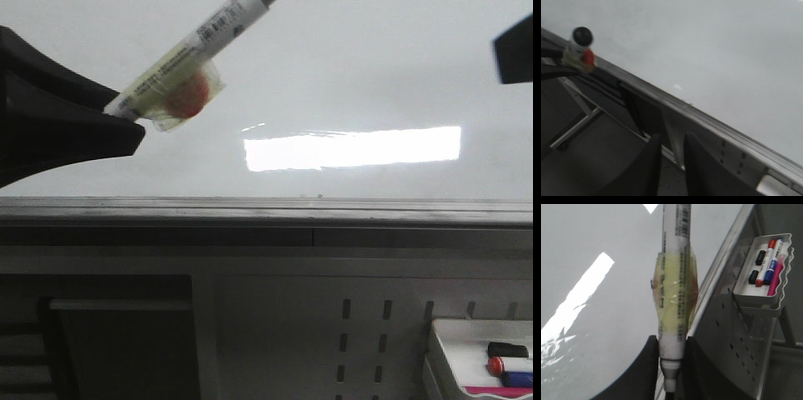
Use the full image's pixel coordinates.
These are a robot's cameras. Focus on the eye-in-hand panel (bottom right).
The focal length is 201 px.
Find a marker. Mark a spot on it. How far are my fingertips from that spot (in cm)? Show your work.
Where the fingertips would meet: pixel (671, 350), depth ~ 11.6 cm
Marker: pixel (674, 252), depth ~ 10.8 cm
Ahead = object depth - fingertip depth = 10.8 - 11.6 = -0.8 cm
Right of the fingertips ~ 0.1 cm
Down from the fingertips ~ -5.5 cm
Total distance = sqrt(ahead**2 + right**2 + down**2) = sqrt((-0.8)**2 + 0.1**2 + (-5.5)**2) = 5.6 cm
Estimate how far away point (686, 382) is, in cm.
9.5
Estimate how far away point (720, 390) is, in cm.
6.7
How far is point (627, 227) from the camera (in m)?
0.29
